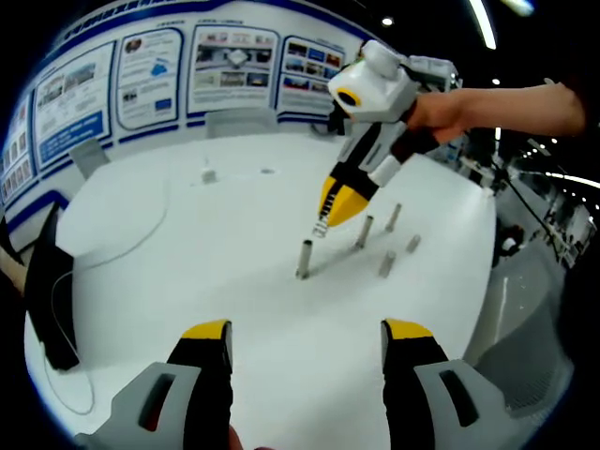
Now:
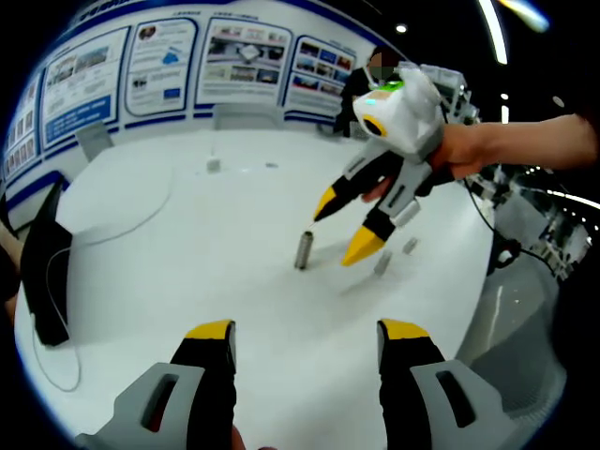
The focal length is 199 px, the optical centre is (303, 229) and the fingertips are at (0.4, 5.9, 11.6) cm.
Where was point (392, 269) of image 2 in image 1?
[396, 269]
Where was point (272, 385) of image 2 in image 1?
[277, 390]
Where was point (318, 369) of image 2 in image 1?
[322, 373]
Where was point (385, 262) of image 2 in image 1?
[389, 262]
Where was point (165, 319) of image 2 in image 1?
[171, 334]
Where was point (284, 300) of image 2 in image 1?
[287, 309]
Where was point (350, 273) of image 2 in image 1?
[353, 277]
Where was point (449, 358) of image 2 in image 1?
[452, 357]
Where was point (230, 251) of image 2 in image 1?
[230, 264]
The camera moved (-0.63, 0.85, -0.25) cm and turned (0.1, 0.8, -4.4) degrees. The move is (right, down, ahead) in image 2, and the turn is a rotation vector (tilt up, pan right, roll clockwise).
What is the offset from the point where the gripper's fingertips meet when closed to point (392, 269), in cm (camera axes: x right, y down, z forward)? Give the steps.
Match in image 1: (396, 269)
Lens distortion: small
Without the rotation = (396, 269) rotated by (-0.1, -0.8, 4.4) degrees = (389, 276)
Disparity in y = 276 - 269 = 7 px, too small to triangulate
Depth by eye ≈ 29.2 cm
Right of the camera ≈ 14.2 cm
Down from the camera ≈ 6.4 cm
From the fingertips = (right, down, depth) - fingertips = (14.2, 6.4, 29.2) - (0.4, 5.9, 11.6) = (13.8, 0.5, 17.6) cm
Between the fingers? no
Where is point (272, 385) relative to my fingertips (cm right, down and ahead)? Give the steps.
Match in image 1: (277, 390)
Lens distortion: large, but it mostly cancels out here
Without the rotation = (277, 390) rotated by (-0.1, -0.8, 4.4) degrees = (262, 388)
Disparity in x = 262 - 272 = -10 px
Pixels from centre = 262 - 303 = -41 px
Depth = (focal length · move right - pixels from centre · move ahead) / disparity = (199 · (-0.63) - (-41) · (-0.25)) / (-10) = (-125.37 - 10.25) / (-10) = -135.62 / (-10) = 13.6 cm
Right of the camera ≈ -2.7 cm
Down from the camera ≈ 13.9 cm
From the fingertips = (right, down, depth) - fingertips = (-2.7, 13.9, 13.6) - (0.4, 5.9, 11.6) = (-3.1, 8.0, 2.0) cm
Between the fingers? no
